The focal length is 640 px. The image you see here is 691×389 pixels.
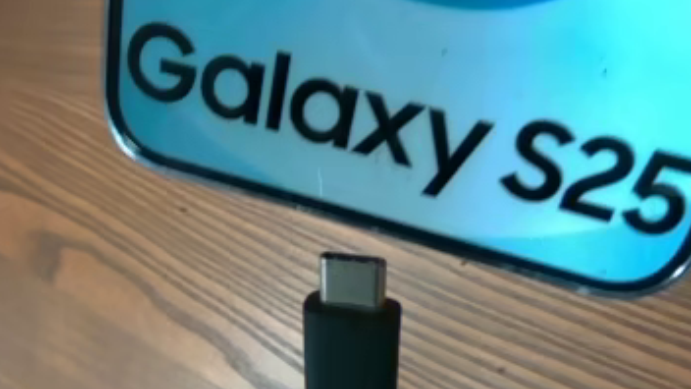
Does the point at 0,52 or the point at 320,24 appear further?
the point at 0,52

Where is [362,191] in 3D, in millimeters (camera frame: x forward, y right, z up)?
(76, 2, 0)

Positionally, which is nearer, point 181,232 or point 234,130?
point 234,130

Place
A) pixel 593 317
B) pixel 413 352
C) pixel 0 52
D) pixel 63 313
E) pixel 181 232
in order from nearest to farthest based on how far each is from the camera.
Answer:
1. pixel 593 317
2. pixel 413 352
3. pixel 181 232
4. pixel 63 313
5. pixel 0 52

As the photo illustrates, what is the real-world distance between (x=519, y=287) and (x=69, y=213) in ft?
1.176

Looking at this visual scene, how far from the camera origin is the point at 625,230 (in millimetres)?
72

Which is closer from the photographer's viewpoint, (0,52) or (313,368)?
(313,368)

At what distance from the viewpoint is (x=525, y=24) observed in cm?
6.9

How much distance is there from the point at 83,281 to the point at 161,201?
4.38 inches

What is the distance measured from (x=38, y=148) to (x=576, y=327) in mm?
438

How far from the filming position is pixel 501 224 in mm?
73

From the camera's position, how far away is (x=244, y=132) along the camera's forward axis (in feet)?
0.254

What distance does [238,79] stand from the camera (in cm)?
7.6

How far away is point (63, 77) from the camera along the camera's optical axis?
0.498m

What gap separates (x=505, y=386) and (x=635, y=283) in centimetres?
23.6

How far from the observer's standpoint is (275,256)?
14.70 inches

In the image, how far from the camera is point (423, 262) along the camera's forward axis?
0.318 m

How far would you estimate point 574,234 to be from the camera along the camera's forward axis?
7.3cm

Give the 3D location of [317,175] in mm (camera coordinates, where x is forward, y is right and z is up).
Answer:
(77, -3, 2)

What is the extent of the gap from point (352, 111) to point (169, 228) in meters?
0.373

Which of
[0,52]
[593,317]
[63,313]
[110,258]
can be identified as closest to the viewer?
[593,317]

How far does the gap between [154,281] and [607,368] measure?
29.8 centimetres

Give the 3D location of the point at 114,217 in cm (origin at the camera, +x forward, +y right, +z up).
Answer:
(46.1, -16.7, -1.7)
